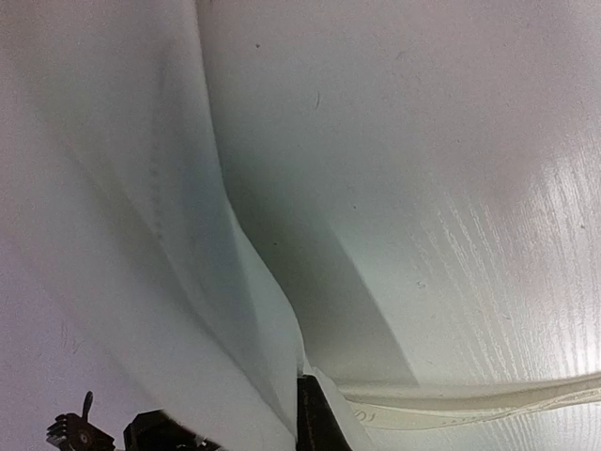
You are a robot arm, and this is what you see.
Judging by eye, the spot at (x=212, y=138) is 12.0 centimeters from the camera.
The picture puts the spot at (x=210, y=98) at a depth of 11.2 centimeters.
Of the spot at (x=471, y=382) and the spot at (x=392, y=189), the lower depth value goes to the spot at (x=392, y=189).
Measured point to point, the spot at (x=447, y=310) and the spot at (x=210, y=98) are 12.2 centimeters apart.
Judging by eye, the spot at (x=271, y=164) is 11.7 centimeters from the camera.
The camera is separated from the spot at (x=493, y=318) by 10.5 centimeters.
Seen from the camera, the spot at (x=447, y=310) lies at a depth of 11.5 centimeters.
